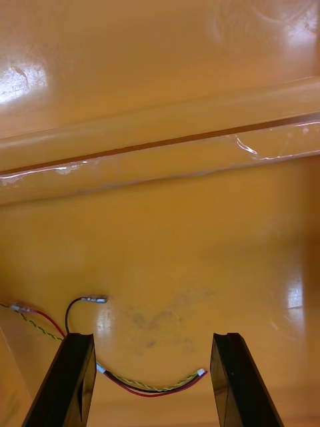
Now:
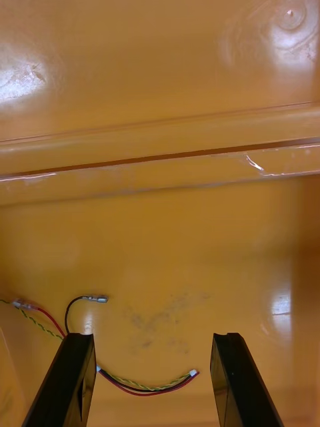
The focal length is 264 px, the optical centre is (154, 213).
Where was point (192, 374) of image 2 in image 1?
[200, 373]
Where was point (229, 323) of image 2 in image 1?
[236, 319]
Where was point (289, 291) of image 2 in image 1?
[299, 284]
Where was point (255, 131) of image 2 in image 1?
[245, 111]
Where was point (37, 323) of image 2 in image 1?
[37, 327]
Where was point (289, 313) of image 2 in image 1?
[301, 307]
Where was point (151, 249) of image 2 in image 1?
[148, 246]
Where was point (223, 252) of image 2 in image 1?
[225, 245]
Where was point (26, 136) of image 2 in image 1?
[11, 135]
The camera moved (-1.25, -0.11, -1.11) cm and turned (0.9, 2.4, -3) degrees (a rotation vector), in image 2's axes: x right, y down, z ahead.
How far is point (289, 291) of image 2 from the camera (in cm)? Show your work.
In image 1: (299, 284)
Lens distortion: small
With the camera's turn undone = (299, 284) rotated by (-0.9, -2.4, 3) degrees = (282, 294)
Disparity in x = 282 − 289 = -7 px, too small to triangulate
Depth ≈ 23.0 cm
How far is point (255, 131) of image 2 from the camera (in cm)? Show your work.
In image 1: (245, 111)
Lens distortion: small
With the camera's turn undone = (245, 111) rotated by (-0.9, -2.4, 3) degrees = (237, 122)
Disparity in x = 237 − 255 = -18 px
Pixels from centre = 237 − 154 = 83 px
Depth = (focal length × move right − pixels from centre × move ahead) / disparity = (264 × (-1.25) − 83 × (-1.11)) / (-18) = (-330 − (-92.13)) / (-18) = -237.87 / (-18) = 13.2 cm
